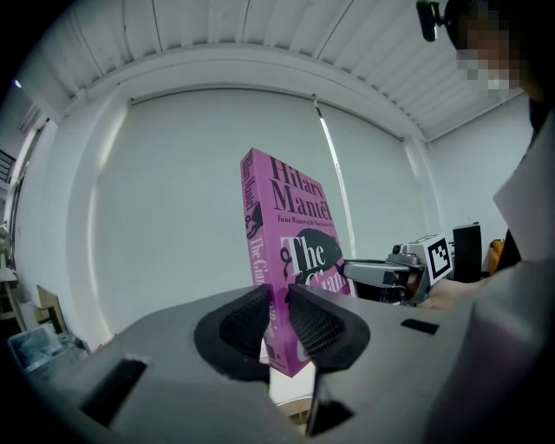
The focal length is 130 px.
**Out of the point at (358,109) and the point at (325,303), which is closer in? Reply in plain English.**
Going with the point at (325,303).

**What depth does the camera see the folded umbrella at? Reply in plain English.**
This image doesn't seem to have a folded umbrella in it.

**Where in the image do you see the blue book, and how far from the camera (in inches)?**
I can't spot any blue book.

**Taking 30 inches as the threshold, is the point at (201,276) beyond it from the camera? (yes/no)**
No.

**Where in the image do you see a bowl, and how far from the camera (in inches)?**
No bowl in view, so I can't say.

